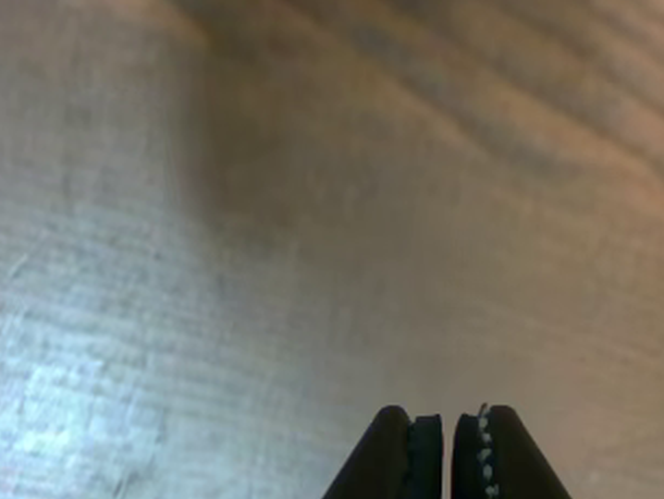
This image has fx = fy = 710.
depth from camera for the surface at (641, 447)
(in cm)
Its depth is about 22.0cm.
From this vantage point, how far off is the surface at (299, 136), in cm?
I'd say 18.5cm.
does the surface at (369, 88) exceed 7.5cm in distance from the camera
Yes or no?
Yes.
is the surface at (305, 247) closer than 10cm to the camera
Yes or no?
No.
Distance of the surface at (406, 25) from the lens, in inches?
I'd say 7.2in.
